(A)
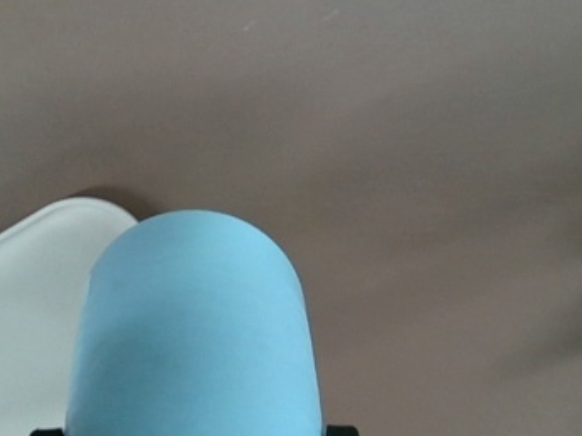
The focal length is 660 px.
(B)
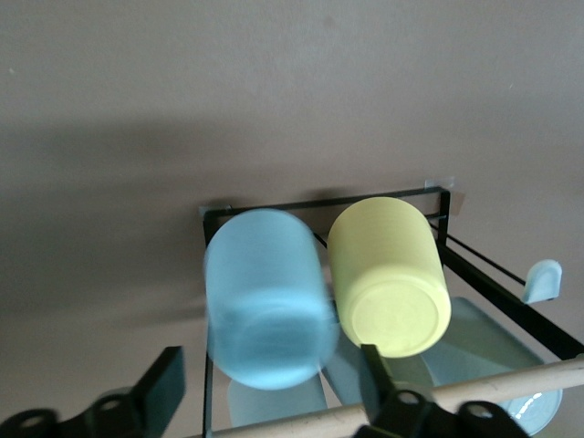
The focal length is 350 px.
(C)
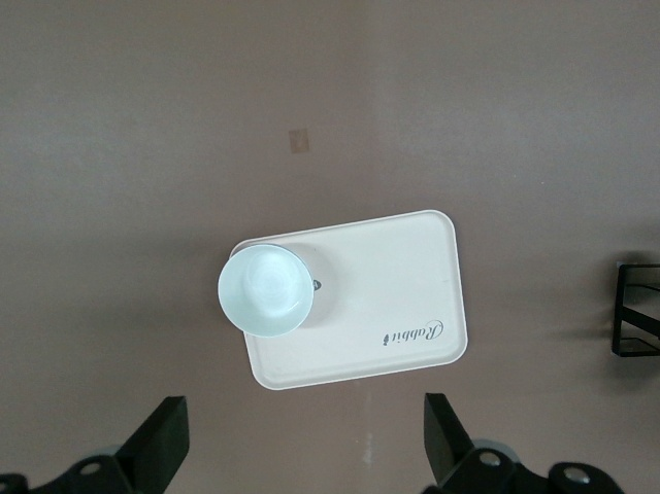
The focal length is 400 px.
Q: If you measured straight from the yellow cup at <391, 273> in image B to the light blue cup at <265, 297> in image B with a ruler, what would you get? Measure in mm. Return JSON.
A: {"value_mm": 66}
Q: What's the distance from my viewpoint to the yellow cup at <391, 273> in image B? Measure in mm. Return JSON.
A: {"value_mm": 179}
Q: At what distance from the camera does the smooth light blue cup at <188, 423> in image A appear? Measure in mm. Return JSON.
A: {"value_mm": 122}
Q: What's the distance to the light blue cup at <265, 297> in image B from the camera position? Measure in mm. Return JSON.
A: {"value_mm": 158}
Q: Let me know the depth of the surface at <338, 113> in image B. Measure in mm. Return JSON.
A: {"value_mm": 299}
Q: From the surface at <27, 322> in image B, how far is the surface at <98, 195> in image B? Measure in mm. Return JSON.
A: {"value_mm": 136}
